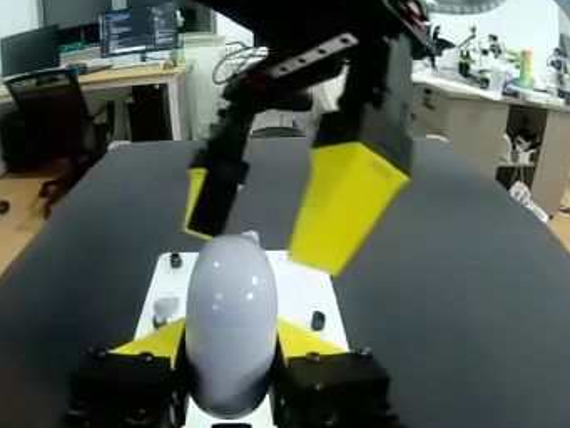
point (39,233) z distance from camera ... 35.6 centimeters
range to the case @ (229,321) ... 7.9 centimeters
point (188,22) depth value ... 247.2 centimeters
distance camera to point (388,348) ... 24.7 centimeters
